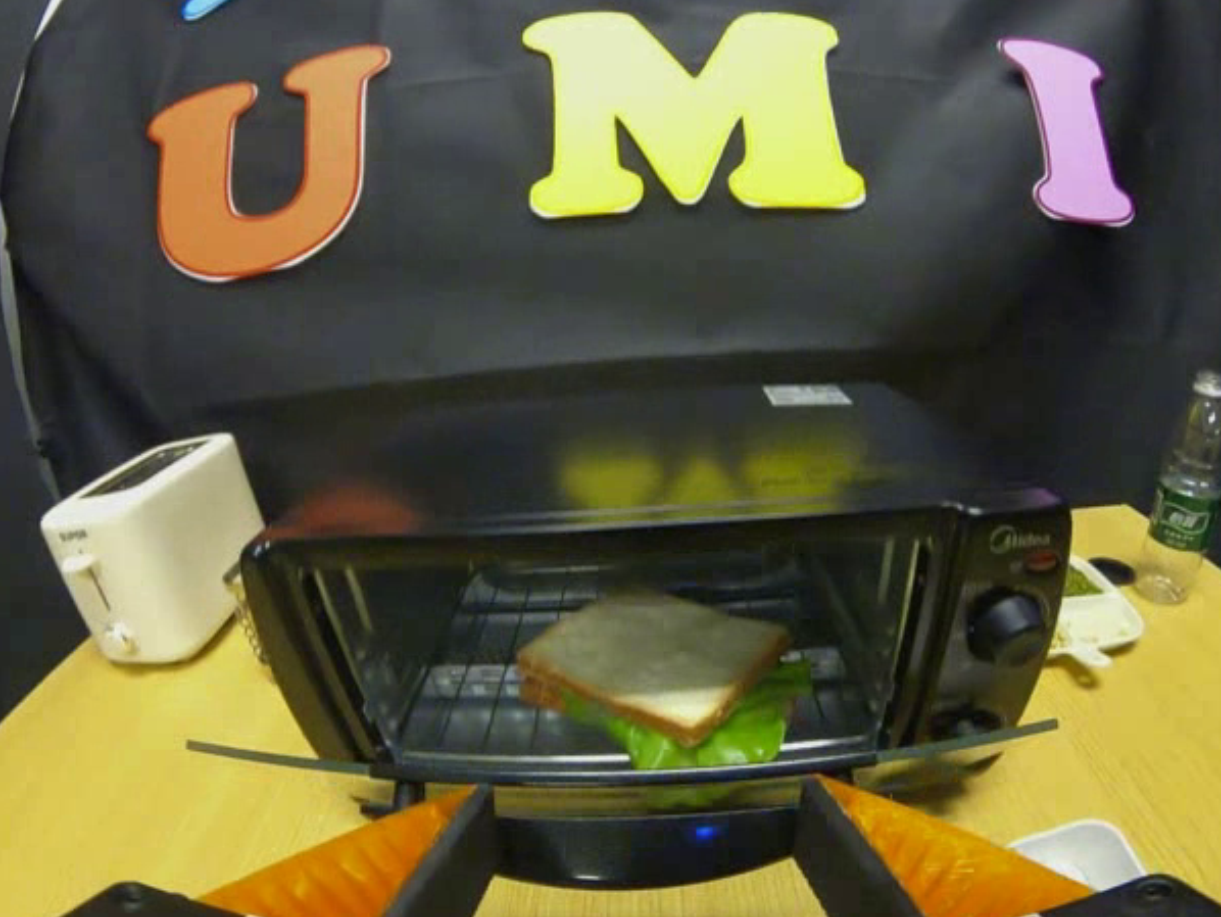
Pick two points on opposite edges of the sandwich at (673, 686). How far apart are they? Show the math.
Actual size ≈ 12.9 cm
Edges: (524, 646), (787, 717)
Size in the image = sqrt((787 - 524)^2 + (717 - 646)^2) = 272 px
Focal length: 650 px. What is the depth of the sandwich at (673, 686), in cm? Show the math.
Depth = focal length * actual size / size in the image = 650 * 12.9 / 272 = 30.8 cm
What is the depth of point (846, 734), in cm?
26.9
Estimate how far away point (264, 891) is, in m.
0.080
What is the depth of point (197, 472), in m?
0.443
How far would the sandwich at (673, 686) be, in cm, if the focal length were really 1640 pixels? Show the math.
Depth = focal length * actual size / size in the image = 1640 * 12.9 / 272 = 77.8 cm
